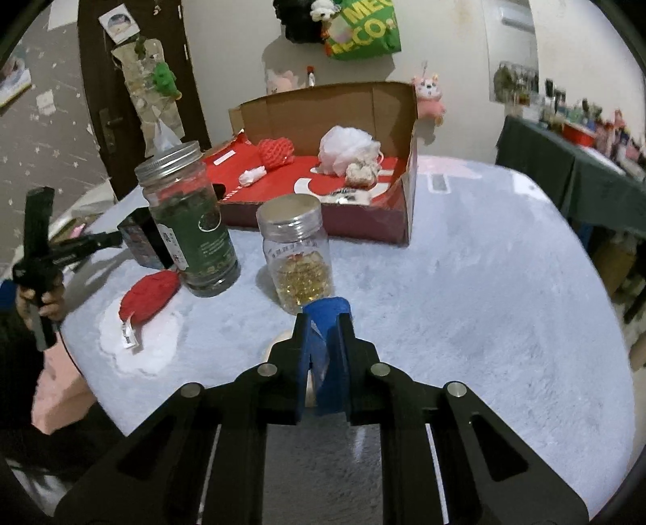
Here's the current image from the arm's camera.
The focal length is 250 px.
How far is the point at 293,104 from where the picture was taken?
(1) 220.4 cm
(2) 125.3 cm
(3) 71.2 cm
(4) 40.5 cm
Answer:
4
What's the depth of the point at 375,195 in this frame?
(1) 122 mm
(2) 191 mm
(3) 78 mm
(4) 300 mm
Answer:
4
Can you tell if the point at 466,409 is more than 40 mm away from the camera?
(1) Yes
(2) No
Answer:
1
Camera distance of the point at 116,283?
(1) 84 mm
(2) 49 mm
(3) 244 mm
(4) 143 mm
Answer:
3
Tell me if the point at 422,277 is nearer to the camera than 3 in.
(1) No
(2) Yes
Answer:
1
